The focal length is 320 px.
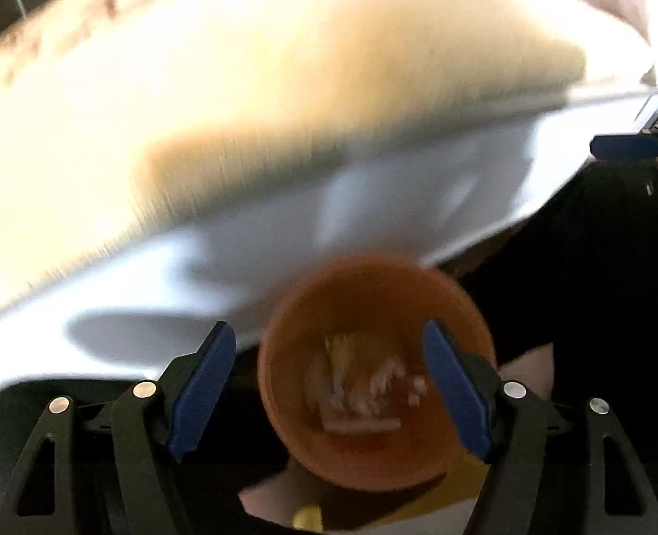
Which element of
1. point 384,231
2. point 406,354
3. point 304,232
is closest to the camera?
point 304,232

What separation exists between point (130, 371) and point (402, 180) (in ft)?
1.45

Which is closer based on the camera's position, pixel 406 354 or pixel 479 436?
pixel 479 436

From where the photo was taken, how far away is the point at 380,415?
0.46m

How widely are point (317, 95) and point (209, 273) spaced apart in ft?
0.60

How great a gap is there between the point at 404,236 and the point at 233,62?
0.913 ft

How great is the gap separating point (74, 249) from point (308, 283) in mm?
240

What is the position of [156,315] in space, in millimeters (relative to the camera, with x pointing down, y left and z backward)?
(50, 172, -288)

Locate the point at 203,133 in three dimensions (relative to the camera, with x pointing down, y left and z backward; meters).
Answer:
(-0.059, 0.056, -0.128)

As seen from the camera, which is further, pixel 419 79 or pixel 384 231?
pixel 384 231

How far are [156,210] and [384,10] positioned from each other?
0.599ft

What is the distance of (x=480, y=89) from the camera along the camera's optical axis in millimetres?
159

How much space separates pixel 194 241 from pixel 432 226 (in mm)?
274

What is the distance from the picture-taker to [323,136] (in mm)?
143

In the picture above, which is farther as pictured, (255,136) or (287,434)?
(287,434)

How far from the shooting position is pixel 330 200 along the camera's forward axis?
24.4 cm

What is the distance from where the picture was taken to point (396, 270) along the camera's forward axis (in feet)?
1.18

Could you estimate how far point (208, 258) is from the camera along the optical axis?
245 millimetres

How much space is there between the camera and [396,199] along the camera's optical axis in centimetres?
28.5

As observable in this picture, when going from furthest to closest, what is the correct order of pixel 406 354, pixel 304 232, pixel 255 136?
1. pixel 406 354
2. pixel 304 232
3. pixel 255 136

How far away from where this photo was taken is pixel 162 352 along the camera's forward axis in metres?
0.38

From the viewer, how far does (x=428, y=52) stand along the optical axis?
14.7cm

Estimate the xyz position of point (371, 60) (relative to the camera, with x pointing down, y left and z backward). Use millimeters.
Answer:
(-105, -22, -140)
